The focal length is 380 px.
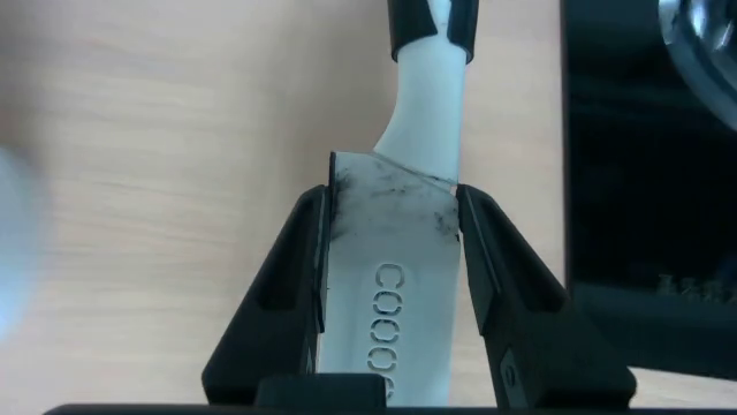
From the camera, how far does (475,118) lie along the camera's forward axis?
0.254 meters

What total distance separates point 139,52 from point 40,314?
7.25 inches

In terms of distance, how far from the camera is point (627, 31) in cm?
27.0

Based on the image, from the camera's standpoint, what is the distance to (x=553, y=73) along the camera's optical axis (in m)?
0.264

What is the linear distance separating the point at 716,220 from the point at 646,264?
0.189 ft

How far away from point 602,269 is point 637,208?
48 mm

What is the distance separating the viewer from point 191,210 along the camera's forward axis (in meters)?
0.235

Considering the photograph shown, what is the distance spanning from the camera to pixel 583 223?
0.232 metres

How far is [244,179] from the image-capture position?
24.2cm

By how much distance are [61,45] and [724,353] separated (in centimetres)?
47.5

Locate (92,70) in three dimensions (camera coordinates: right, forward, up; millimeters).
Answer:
(-196, 264, 97)

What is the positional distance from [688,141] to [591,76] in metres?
0.076

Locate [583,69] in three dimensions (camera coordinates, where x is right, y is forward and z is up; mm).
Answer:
(152, 262, 97)

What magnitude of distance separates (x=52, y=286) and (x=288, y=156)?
16.0 cm

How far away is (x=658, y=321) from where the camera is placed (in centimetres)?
21.8

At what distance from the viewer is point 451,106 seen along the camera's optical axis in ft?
0.455

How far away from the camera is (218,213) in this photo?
0.235 m

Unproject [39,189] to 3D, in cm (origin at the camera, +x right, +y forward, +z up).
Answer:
(-21.1, 23.9, 1.1)
